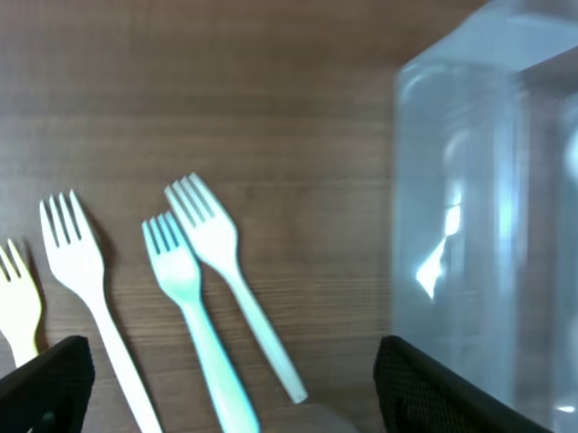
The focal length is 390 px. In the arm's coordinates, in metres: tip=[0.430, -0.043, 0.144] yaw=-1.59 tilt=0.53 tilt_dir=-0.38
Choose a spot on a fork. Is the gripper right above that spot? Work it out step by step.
Fork: pixel (198, 209)
Going straight down, the gripper lands at: (186, 279)
Offset right in the picture ≈ 0.007 m
Offset up in the picture ≈ 0.044 m
Picture right, in the arm's axes = (cos(yaw), sin(yaw)) = (cos(-1.59), sin(-1.59)) = (-0.019, -1.000)
Picture up, in the arm's axes = (-sin(yaw), cos(yaw)) = (1.000, -0.019)
Move = offset right × picture right + offset up × picture up = 0.007 × (-0.019, -1.000) + 0.044 × (1.000, -0.019) = (0.044, -0.008) m
Target = tip + move = (0.430, -0.043) + (0.044, -0.008) = (0.474, -0.051) m
Length of the move = √(0.044² + (-0.008)²) = 0.045 m
Lined up (within 0.02 m)? 0.045 ≥ 0.02, so no
